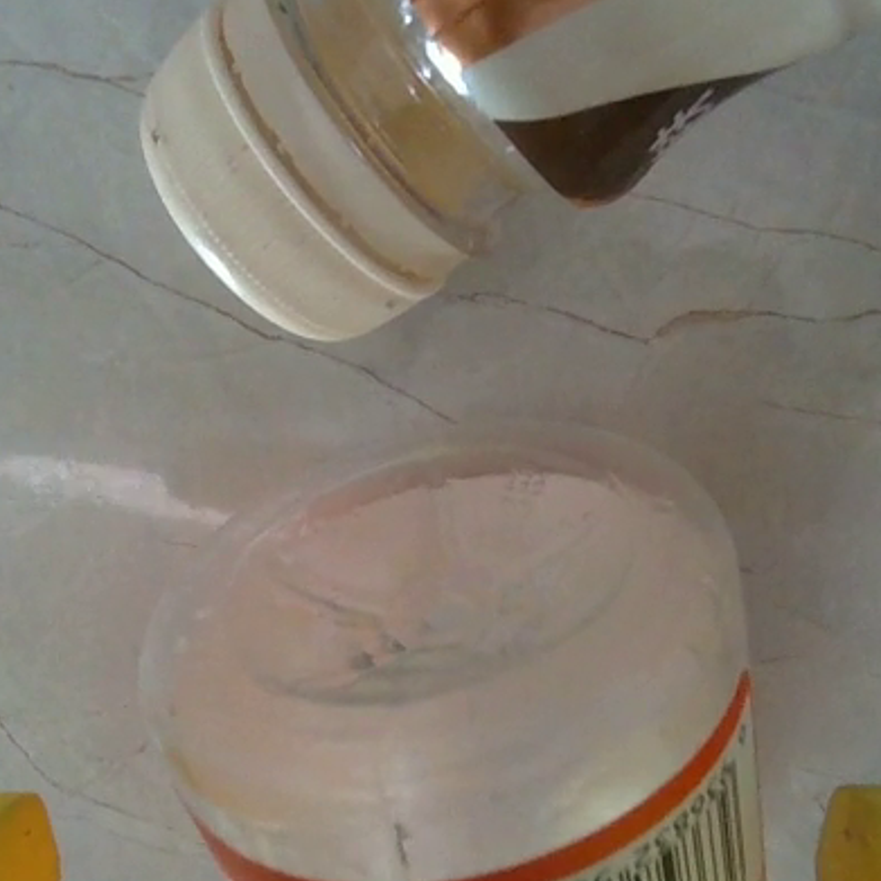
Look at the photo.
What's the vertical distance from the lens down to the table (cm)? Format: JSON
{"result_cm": 11}
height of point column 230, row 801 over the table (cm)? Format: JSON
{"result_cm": 5}
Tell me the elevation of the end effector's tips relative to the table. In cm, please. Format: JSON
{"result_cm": 4}
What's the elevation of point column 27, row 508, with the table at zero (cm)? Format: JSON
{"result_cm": 0}
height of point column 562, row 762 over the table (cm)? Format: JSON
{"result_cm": 6}
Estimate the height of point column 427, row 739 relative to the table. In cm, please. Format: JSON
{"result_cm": 5}
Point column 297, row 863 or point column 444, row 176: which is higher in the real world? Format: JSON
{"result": "point column 297, row 863"}
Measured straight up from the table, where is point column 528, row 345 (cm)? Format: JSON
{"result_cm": 0}
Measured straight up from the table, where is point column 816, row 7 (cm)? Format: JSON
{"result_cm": 4}
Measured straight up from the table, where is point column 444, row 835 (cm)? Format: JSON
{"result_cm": 6}
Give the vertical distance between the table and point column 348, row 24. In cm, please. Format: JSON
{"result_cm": 3}
